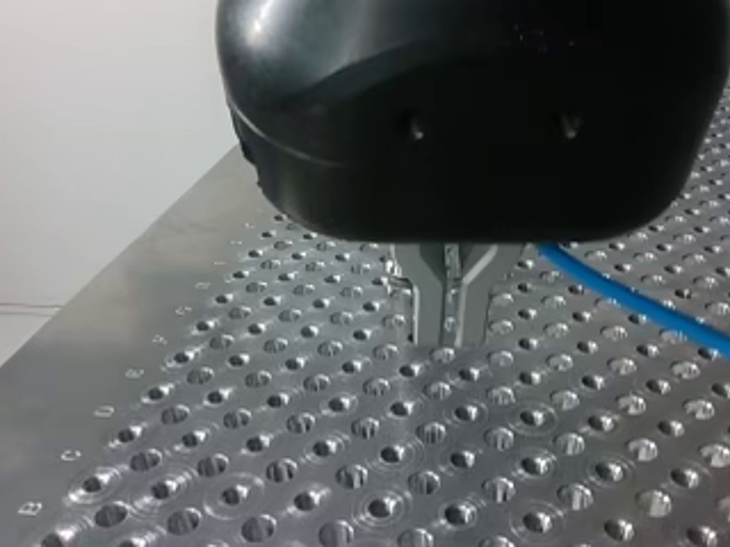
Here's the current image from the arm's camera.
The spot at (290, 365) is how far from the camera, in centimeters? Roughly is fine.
around 24 cm
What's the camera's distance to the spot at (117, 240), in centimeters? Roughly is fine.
around 146 cm
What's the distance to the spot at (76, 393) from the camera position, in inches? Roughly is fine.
around 9 in
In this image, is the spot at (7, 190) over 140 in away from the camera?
no
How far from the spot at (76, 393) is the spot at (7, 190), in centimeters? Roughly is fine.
around 138 cm
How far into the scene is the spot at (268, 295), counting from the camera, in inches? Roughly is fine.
around 11 in
